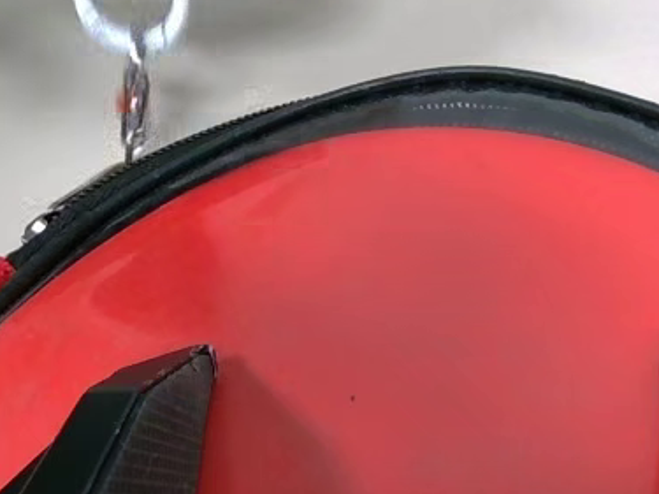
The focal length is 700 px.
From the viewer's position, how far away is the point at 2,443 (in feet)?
0.314

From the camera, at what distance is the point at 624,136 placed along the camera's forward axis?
13.1 cm

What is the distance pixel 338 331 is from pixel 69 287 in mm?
43

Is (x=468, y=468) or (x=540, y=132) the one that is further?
(x=540, y=132)

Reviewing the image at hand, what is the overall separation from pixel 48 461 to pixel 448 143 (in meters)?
0.086

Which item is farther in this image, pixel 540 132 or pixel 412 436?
pixel 540 132

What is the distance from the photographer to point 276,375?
0.103 metres

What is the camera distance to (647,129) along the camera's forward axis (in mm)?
131

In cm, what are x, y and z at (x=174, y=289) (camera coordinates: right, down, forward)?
(-2.4, 0.7, 11.1)

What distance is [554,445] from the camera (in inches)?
3.64

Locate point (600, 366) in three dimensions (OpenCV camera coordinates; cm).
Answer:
(4.1, 1.8, 10.0)

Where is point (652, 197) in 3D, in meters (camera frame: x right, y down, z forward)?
(0.057, -0.009, 0.120)

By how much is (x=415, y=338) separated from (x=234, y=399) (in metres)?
0.028

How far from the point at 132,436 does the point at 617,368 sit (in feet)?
0.228

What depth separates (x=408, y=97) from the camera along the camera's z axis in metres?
0.136

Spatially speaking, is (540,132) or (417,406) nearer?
(417,406)

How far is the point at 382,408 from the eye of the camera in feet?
0.321

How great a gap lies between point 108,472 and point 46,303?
0.167 ft

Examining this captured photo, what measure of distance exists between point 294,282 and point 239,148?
31mm

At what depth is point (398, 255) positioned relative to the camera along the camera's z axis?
113 mm

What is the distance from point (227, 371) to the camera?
0.103m
